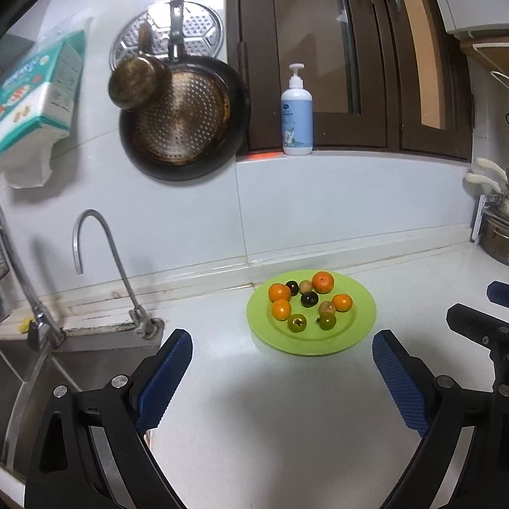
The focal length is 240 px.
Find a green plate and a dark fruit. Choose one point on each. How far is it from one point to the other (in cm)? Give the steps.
Green plate: pixel (353, 324), depth ≈ 36.1 cm
Dark fruit: pixel (309, 299), depth ≈ 40.7 cm
Gap in the image plane ≈ 7.4 cm
Depth gap = 40.7 − 36.1 = 4.6 cm
Straight-line distance = √(gap in the image plane² + depth gap²) = √(7.4² + 4.6²) = 8.7 cm
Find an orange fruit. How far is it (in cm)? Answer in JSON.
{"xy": [323, 281], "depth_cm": 43.4}
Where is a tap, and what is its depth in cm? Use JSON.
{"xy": [147, 329], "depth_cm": 38.6}
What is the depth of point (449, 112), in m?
0.489
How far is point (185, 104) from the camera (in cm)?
28.0
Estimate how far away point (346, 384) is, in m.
0.280
